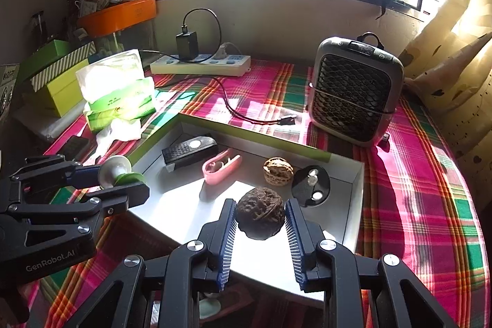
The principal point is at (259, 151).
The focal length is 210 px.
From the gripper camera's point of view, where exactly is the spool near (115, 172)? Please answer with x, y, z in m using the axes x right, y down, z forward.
(-0.113, 0.017, 0.140)
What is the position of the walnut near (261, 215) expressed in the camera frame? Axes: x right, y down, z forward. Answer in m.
(0.001, 0.032, 0.104)
